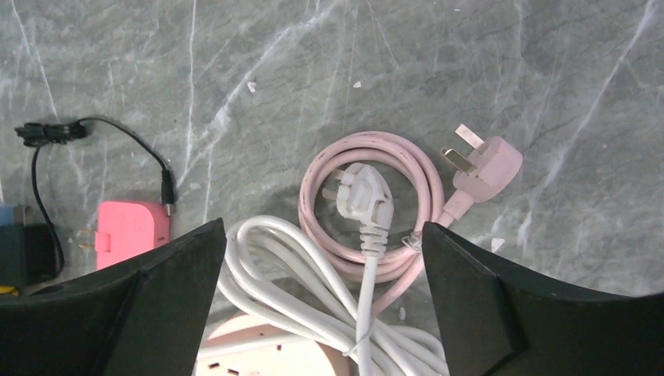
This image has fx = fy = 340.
How far forward, along the gripper's axis, is the pink adapter @ <132, 231> from the tips of the jaws? Answer in a sentence.
=> The pink adapter @ <132, 231> lies ahead of the gripper tips, along the gripper axis, by 5.4 centimetres.
Looking at the image, how far left or right of the fingertips is the pink adapter @ <132, 231>? Answer in a sentence.
=> The horizontal offset in the image from the tool tip to the pink adapter @ <132, 231> is 14.7 centimetres left.
